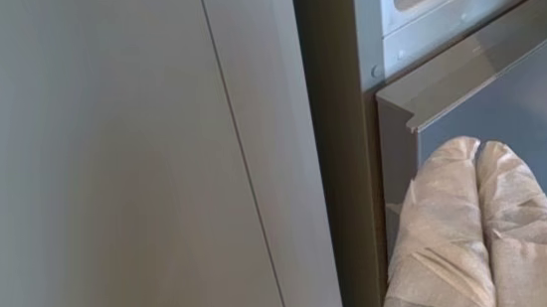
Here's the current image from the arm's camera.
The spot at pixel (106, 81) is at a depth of 41.5 centimeters.
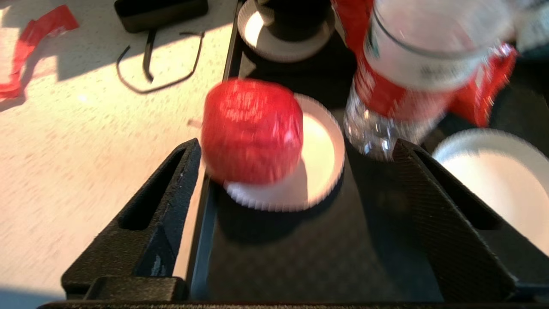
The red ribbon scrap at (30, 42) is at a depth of 35.0 centimeters.
